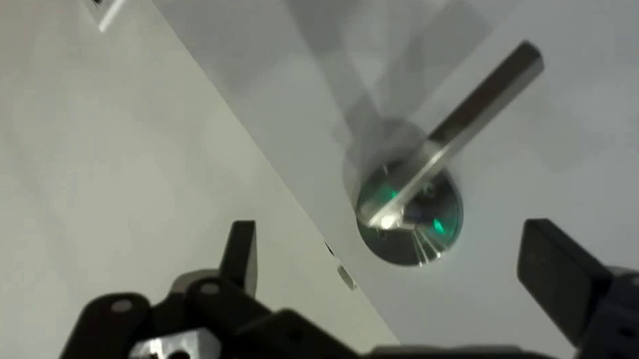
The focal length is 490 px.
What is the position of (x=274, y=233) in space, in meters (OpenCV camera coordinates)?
(-0.048, 0.056, 0.511)

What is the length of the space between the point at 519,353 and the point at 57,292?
2.333 ft

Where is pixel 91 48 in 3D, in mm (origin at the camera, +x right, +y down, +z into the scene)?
(-319, -183, 676)

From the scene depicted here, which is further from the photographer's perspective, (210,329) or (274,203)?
(274,203)

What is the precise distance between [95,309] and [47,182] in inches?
27.26

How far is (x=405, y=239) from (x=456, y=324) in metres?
0.085

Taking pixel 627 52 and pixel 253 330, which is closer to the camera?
pixel 253 330

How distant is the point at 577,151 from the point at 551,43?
0.302 feet

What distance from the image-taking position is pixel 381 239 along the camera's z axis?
0.463 m

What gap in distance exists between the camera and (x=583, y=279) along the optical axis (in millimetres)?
129

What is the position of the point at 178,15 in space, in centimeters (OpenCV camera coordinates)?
(-17.3, -20.1, 59.6)

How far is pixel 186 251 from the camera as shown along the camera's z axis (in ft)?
1.858

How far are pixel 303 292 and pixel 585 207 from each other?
0.258 metres

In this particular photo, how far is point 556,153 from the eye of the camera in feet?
1.355

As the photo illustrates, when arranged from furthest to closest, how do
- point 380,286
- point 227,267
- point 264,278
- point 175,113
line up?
point 175,113, point 264,278, point 380,286, point 227,267

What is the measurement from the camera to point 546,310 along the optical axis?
0.147 metres

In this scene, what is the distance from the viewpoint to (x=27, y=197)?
724 millimetres

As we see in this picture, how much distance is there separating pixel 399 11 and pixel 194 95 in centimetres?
25.7

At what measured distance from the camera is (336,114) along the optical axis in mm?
485

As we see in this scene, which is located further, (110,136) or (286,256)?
(110,136)

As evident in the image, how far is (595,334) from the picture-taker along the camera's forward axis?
94mm

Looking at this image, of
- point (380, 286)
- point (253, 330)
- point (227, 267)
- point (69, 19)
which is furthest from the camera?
point (69, 19)

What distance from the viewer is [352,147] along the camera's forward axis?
47.8cm
